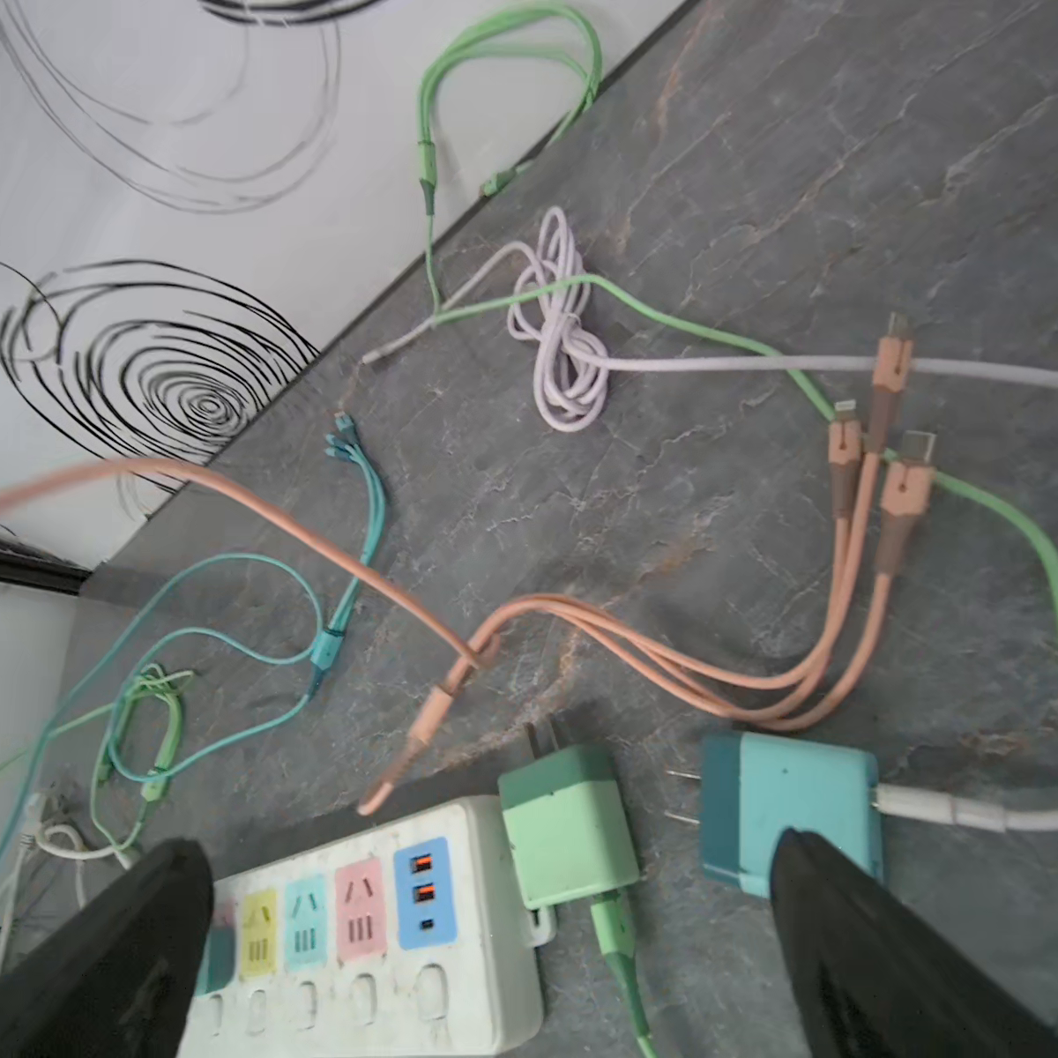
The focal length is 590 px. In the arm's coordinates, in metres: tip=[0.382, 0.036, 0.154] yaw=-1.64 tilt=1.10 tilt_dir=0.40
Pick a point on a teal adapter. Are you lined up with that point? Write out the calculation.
Teal adapter: at (774, 784)
Spot straight below the gripper: (742, 846)
Offset right in the picture ≈ 0.012 m
Offset up in the picture ≈ 0.015 m
Picture right, in the arm's axes = (cos(yaw), sin(yaw)) = (cos(-1.64), sin(-1.64)) = (-0.069, -0.998)
Picture up, in the arm's axes = (-sin(yaw), cos(yaw)) = (0.998, -0.069)
Move = offset right · picture right + offset up · picture up = 0.012 · (-0.069, -0.998) + 0.015 · (0.998, -0.069) = (0.014, -0.013) m
Goal = tip + move = (0.382, 0.036) + (0.014, -0.013) = (0.396, 0.023) m
Length of the move = √(0.014² + (-0.013)²) = 0.019 m
Lined up (within 0.02 m)? 0.019 < 0.02, so yes
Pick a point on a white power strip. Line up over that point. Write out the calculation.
White power strip: at (375, 942)
Spot straight below the gripper: (742, 846)
Offset right in the picture ≈ -0.161 m
Offset up in the picture ≈ -0.034 m
Picture right, in the arm's axes = (cos(yaw), sin(yaw)) = (cos(-1.64), sin(-1.64)) = (-0.069, -0.998)
Picture up, in the arm's axes = (-sin(yaw), cos(yaw)) = (0.998, -0.069)
Move = offset right · picture right + offset up · picture up = -0.161 · (-0.069, -0.998) + (-0.034) · (0.998, -0.069) = (-0.023, 0.163) m
Goal = tip + move = (0.382, 0.036) + (-0.023, 0.163) = (0.359, 0.199) m
Length of the move = √((-0.023)² + 0.163²) = 0.165 m
Lined up already (within 0.02 m)? 0.165 ≥ 0.02, so no
